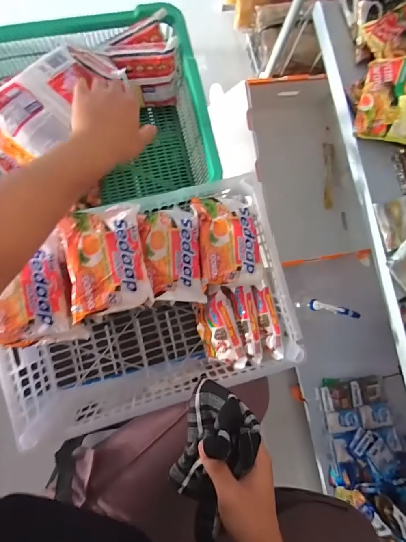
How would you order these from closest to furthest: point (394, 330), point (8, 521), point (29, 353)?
1. point (8, 521)
2. point (29, 353)
3. point (394, 330)

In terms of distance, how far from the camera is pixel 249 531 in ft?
0.905

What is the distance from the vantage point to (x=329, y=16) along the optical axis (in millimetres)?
563

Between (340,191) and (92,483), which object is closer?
(92,483)

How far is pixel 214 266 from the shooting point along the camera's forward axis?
45.0cm

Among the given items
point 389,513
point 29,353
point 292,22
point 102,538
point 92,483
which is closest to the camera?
point 102,538

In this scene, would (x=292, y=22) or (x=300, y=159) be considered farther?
(x=300, y=159)

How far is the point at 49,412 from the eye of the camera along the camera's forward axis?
473mm

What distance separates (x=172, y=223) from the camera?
43.9 cm

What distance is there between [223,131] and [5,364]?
29.39 inches

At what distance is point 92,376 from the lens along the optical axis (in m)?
0.547

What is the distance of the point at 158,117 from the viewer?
603 mm

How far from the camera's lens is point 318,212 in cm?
95.4

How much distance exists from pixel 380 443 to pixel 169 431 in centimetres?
72.4

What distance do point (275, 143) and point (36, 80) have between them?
709mm

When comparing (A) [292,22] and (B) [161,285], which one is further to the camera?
(A) [292,22]

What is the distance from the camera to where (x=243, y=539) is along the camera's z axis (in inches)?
10.77

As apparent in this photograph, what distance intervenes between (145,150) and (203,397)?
0.481 m

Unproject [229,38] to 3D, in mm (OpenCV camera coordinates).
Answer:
(103, -896, 1127)

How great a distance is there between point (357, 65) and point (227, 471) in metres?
0.688

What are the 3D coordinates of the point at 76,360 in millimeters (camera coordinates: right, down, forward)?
(-235, 167, 544)

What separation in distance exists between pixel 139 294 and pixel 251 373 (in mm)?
213

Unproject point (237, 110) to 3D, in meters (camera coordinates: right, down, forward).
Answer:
(0.093, -0.435, 0.793)
